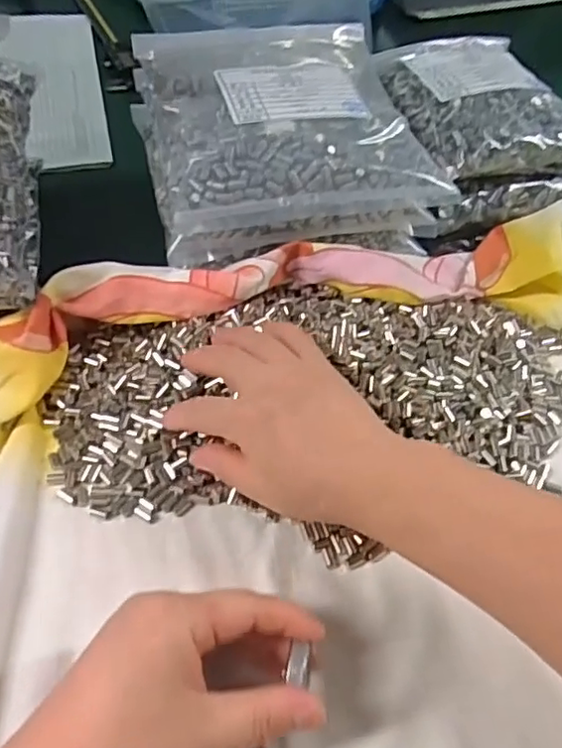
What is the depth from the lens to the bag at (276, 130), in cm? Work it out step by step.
Edge pixels: (158, 205), (457, 188)
True span across the line of sight ≈ 22.2 cm
Span in the image = √((457 - 158)² + (205 - 188)²) = 299 px
Focal length ≈ 600 px
Distance from the camera = focal length · true span / span in the image = 600 · 22.2 / 299 = 44.5 cm
